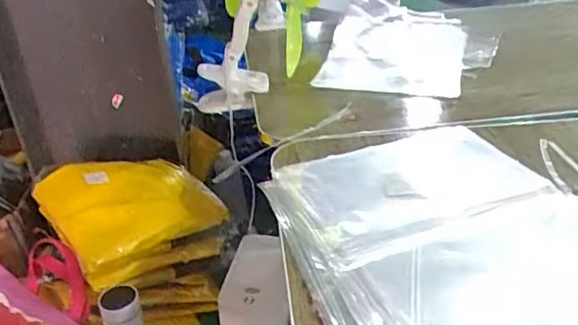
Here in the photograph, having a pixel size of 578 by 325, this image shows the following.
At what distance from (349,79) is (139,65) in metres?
0.385

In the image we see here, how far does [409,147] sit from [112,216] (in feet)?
1.605

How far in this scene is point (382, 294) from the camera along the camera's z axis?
581 mm

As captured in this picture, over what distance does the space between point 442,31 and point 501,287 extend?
81.1 cm

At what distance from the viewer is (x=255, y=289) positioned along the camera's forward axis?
1.034 meters

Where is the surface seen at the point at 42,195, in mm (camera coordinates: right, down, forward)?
(-428, 57, 999)

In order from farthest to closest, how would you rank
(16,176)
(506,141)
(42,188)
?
(16,176)
(42,188)
(506,141)

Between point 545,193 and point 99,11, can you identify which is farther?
point 99,11

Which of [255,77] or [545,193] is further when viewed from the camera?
[255,77]

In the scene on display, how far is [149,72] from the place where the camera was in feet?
3.469

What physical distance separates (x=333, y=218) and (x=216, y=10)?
1.590 metres

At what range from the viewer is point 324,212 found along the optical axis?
72.1 centimetres

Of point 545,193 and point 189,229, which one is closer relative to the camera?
point 545,193

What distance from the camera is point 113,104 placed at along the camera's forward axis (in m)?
1.101

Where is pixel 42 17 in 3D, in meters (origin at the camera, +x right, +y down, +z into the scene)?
(-0.452, -0.266, 1.059)

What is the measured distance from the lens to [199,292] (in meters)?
1.121

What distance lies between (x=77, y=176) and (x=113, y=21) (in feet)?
0.920

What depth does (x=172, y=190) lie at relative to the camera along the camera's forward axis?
102.0 cm

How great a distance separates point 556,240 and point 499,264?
0.088 m

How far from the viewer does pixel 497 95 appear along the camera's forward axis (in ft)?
3.387

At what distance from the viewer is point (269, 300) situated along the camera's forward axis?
1.027m

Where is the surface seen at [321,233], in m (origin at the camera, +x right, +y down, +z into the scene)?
(0.039, 0.085, 0.695)

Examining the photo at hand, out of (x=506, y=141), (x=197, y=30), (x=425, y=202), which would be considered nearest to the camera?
(x=425, y=202)
